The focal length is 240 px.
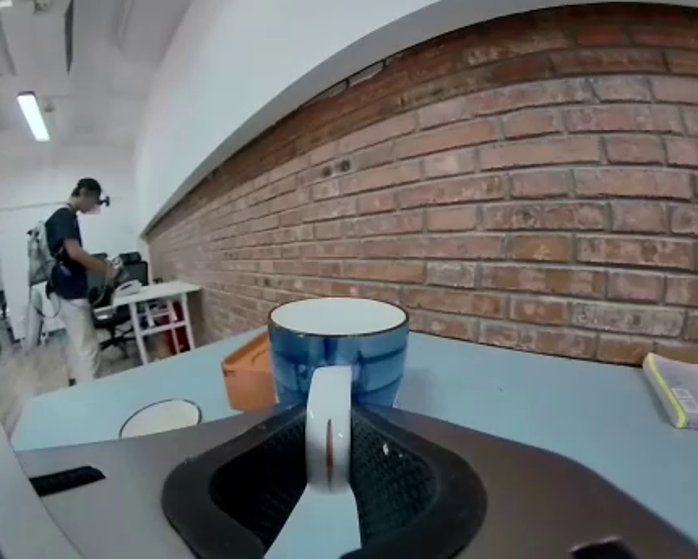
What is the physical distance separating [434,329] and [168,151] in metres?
1.984

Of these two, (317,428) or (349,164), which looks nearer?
(317,428)

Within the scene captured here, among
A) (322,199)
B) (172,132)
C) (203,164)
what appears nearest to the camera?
(322,199)

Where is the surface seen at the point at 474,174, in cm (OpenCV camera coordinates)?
(25.3, -20.8, 44.6)

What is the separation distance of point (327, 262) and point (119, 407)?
0.616 metres

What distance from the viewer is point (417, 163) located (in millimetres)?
515

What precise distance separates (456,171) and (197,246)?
5.428 ft

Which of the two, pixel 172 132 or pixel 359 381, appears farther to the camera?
pixel 172 132

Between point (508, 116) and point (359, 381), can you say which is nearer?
point (359, 381)

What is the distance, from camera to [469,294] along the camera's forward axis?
1.605 feet

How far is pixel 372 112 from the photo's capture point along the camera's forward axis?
21.98 inches

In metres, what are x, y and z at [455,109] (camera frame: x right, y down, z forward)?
(0.227, -0.354, 0.439)

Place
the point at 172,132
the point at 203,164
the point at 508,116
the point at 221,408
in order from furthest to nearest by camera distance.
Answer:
the point at 172,132 > the point at 203,164 > the point at 508,116 > the point at 221,408

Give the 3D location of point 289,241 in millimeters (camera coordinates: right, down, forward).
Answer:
(-207, -135, 841)

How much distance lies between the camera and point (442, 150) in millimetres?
476

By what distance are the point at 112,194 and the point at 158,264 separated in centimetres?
145.9

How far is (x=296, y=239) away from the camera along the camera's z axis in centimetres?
81.8

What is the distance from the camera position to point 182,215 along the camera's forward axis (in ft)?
5.514

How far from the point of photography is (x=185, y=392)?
13.68 inches

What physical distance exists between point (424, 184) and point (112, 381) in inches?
31.03

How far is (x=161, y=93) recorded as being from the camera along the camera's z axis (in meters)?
1.516

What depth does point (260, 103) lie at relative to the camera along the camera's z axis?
62.4 centimetres

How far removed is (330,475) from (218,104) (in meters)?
1.198
